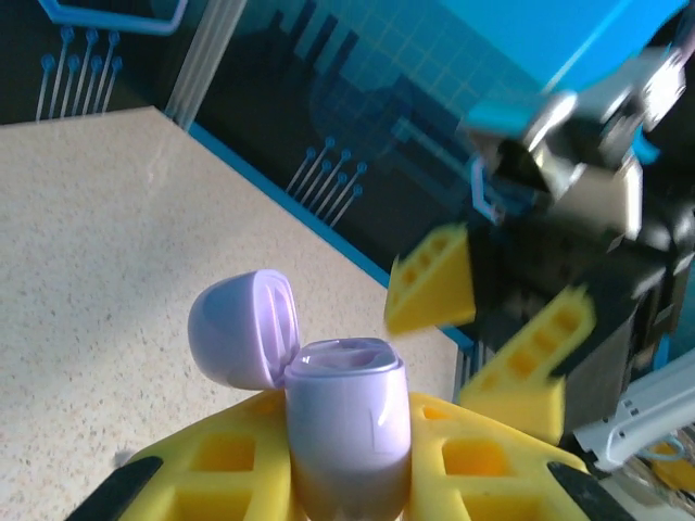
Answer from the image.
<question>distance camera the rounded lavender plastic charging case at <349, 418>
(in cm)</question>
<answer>6.2 centimetres.</answer>
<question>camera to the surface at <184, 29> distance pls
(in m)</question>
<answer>0.687 metres.</answer>
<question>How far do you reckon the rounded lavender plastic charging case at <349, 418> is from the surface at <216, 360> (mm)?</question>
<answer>29 millimetres.</answer>
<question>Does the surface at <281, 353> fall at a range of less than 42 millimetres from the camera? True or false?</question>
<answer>False.</answer>
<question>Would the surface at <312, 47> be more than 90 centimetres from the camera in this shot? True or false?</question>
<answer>False.</answer>
